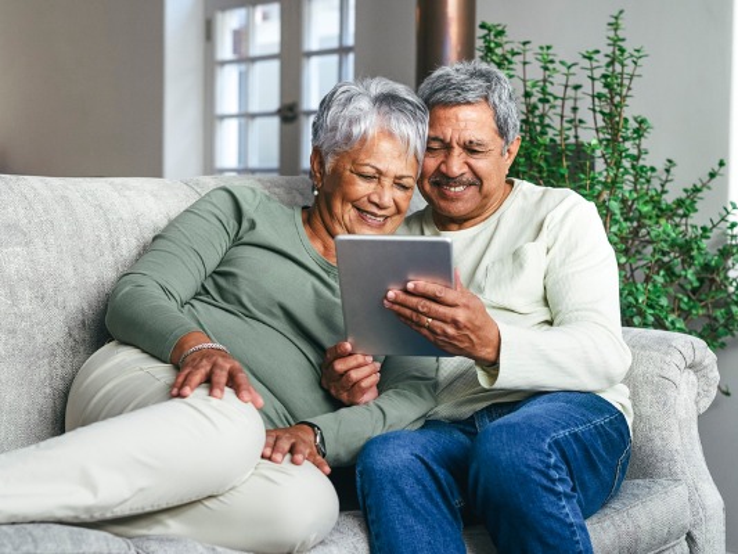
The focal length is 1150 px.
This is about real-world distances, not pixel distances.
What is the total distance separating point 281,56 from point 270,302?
9.30ft

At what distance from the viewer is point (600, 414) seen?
1974 mm

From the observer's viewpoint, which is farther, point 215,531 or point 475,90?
point 475,90

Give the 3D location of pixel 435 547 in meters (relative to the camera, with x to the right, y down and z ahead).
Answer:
(0.10, 0.40, 1.69)

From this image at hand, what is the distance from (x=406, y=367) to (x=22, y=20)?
4.63 metres

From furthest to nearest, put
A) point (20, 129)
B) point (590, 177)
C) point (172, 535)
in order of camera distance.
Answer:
point (20, 129), point (590, 177), point (172, 535)

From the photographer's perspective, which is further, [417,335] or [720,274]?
[720,274]

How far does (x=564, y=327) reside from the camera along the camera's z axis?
6.55ft

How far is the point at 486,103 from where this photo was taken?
85.9 inches

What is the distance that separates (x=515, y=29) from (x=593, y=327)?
1.73m

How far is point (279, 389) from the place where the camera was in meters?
1.98

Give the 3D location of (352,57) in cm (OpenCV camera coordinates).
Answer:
(-6, -84, 440)

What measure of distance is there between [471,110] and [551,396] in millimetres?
564

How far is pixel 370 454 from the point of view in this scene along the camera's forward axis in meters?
1.79

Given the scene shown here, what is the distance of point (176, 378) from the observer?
174cm

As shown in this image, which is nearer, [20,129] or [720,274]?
[720,274]

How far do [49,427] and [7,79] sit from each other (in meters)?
4.64

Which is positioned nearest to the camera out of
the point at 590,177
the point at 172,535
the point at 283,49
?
the point at 172,535

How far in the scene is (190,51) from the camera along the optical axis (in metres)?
4.96

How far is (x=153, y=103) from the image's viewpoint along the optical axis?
195 inches

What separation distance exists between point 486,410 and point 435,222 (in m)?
0.45

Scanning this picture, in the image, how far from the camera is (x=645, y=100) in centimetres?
322

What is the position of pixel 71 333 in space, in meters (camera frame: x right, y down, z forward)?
(-0.54, 0.10, 2.05)
